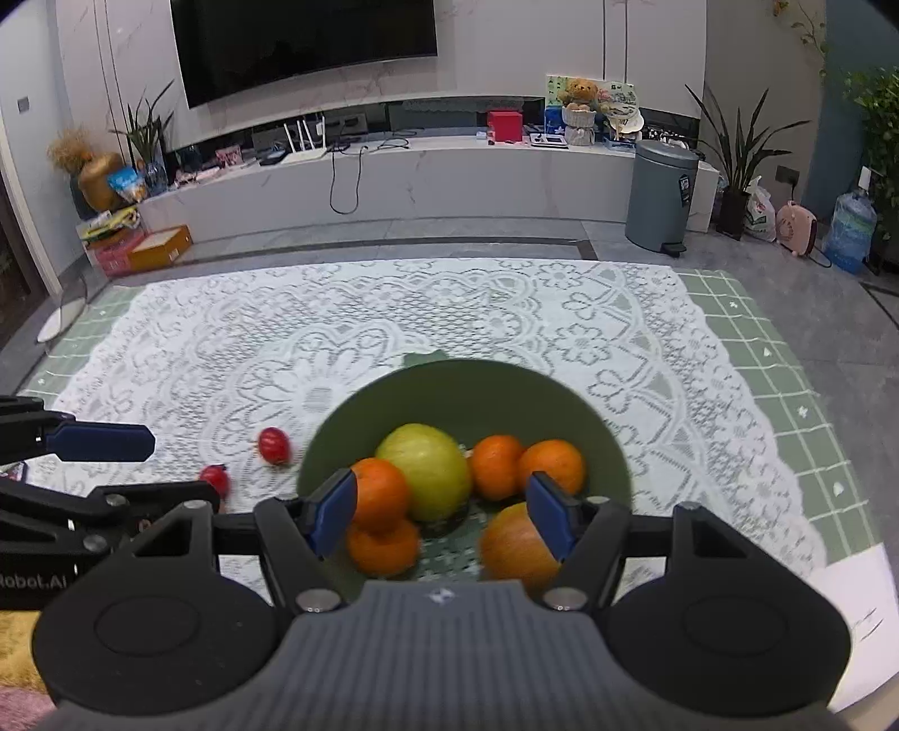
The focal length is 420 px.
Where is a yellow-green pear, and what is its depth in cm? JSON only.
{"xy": [430, 470], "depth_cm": 26.8}
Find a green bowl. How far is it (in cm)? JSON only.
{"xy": [467, 388], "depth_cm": 30.7}
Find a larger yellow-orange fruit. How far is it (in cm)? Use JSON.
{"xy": [514, 549], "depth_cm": 22.3}
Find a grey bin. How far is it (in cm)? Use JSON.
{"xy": [663, 191], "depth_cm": 126.0}
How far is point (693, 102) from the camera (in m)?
1.352
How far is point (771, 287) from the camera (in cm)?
124.6
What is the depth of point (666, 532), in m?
0.076
